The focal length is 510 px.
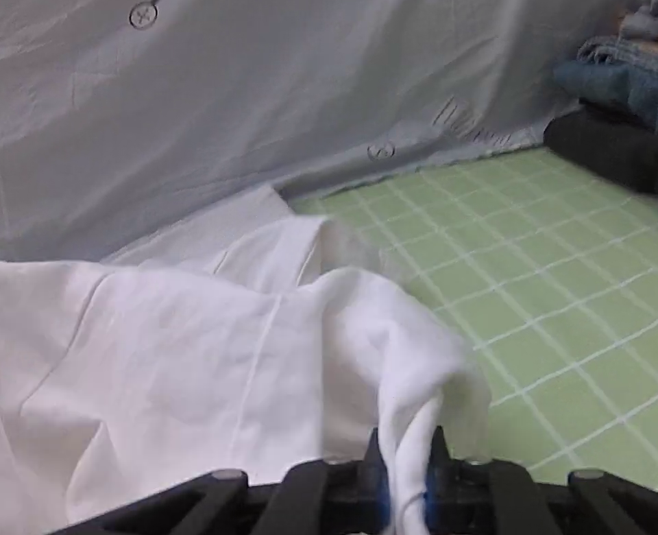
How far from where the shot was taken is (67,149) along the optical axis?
46.6cm

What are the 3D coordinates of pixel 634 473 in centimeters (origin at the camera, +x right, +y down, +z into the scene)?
(14.7, 10.0, 20.3)

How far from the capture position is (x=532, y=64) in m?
0.504

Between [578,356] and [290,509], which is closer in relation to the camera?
[290,509]

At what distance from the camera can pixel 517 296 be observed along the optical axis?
335 mm

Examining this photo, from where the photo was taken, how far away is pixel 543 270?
0.353 meters

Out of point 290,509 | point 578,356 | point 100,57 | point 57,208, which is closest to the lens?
point 290,509

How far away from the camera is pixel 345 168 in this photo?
0.539 m

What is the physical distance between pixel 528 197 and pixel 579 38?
8.85 inches

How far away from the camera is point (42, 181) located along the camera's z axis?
1.547 feet

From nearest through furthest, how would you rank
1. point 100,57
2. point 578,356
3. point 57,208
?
point 578,356
point 100,57
point 57,208

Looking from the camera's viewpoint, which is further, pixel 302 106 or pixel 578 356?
pixel 302 106

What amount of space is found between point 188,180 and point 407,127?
24.1cm

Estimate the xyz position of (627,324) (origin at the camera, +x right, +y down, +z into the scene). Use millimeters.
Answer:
(190, 34, 286)

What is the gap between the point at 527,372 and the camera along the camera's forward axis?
27.8 cm

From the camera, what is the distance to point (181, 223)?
521mm

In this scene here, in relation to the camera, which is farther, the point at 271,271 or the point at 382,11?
the point at 382,11

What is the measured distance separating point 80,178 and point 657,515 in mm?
545

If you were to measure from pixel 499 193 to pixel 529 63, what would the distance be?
0.171 m

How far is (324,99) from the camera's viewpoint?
20.27 inches

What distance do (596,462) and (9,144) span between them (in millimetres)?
561

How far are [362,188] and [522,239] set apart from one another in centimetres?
19.5

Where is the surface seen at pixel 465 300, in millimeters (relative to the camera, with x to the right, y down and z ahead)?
(94, 22, 347)
